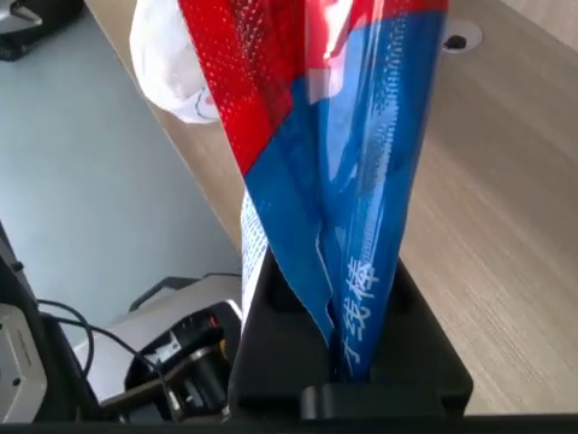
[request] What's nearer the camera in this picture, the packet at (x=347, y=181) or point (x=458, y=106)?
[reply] the packet at (x=347, y=181)
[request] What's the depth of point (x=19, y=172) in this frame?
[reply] 1646 mm
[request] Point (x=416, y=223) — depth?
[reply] 456 mm
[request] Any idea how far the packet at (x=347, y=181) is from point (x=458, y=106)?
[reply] 511 mm
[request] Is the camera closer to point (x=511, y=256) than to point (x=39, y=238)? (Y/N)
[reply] Y
